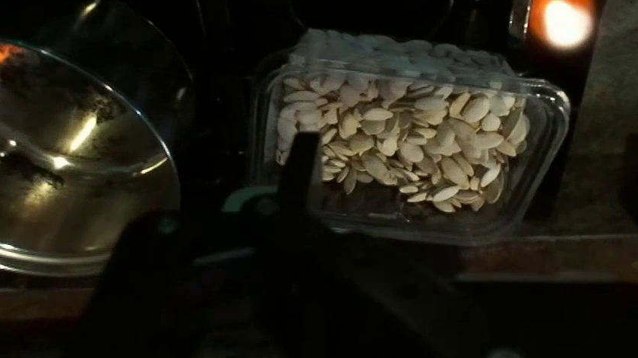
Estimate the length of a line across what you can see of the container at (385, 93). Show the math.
Real size ≈ 18.8 cm
Edges: (252, 117), (551, 159)
Size in the image = √((551 − 252)² + (159 − 117)²) = 302 px
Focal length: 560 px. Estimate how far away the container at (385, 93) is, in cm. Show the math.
Distance = focal length × real size ÷ size in the image = 560 × 18.8 ÷ 302 = 34.9 cm
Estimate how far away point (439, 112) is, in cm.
33.7
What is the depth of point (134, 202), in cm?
39.7
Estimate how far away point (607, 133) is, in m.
0.50
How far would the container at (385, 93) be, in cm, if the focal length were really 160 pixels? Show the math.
Distance = focal length × real size ÷ size in the image = 160 × 18.8 ÷ 302 = 10.0 cm
